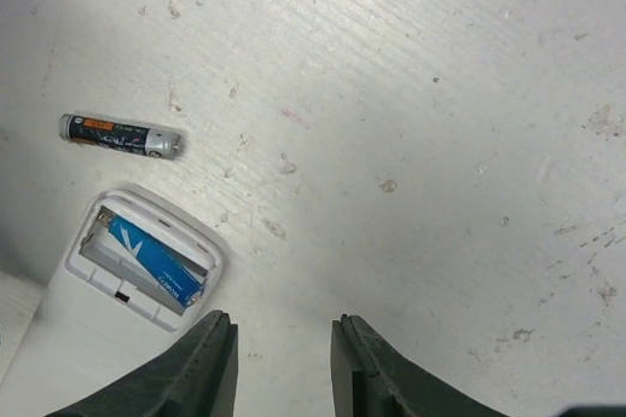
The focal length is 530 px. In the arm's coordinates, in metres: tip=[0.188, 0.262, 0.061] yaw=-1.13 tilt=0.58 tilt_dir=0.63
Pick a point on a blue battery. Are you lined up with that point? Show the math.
Blue battery: pixel (145, 248)
Going straight down, the gripper lands at: (301, 262)
Gap right in the picture ≈ -0.058 m
Gap up in the picture ≈ 0.006 m
Picture right, in the arm's axes = (cos(yaw), sin(yaw)) = (cos(-1.13), sin(-1.13)) = (0.427, -0.904)
Picture up, in the arm's axes = (-sin(yaw), cos(yaw)) = (0.904, 0.427)
Move = gap right × picture right + gap up × picture up = -0.058 × (0.427, -0.904) + 0.006 × (0.904, 0.427) = (-0.019, 0.055) m
New position = tip + move = (0.188, 0.262) + (-0.019, 0.055) = (0.169, 0.317) m
Distance to move = √((-0.019)² + 0.055²) = 0.058 m
Lined up (within 0.02 m)? 0.058 ≥ 0.02, so no
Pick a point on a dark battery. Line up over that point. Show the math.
Dark battery: pixel (152, 142)
Going straight down, the gripper lands at: (301, 262)
Gap right in the picture ≈ -0.053 m
Gap up in the picture ≈ 0.045 m
Picture right, in the arm's axes = (cos(yaw), sin(yaw)) = (cos(-1.13), sin(-1.13)) = (0.427, -0.904)
Picture up, in the arm's axes = (-sin(yaw), cos(yaw)) = (0.904, 0.427)
Move = gap right × picture right + gap up × picture up = -0.053 × (0.427, -0.904) + 0.045 × (0.904, 0.427) = (0.018, 0.067) m
New position = tip + move = (0.188, 0.262) + (0.018, 0.067) = (0.206, 0.329) m
Distance to move = √(0.018² + 0.067²) = 0.069 m
Lined up before the move (within 0.02 m)? 0.069 ≥ 0.02, so no
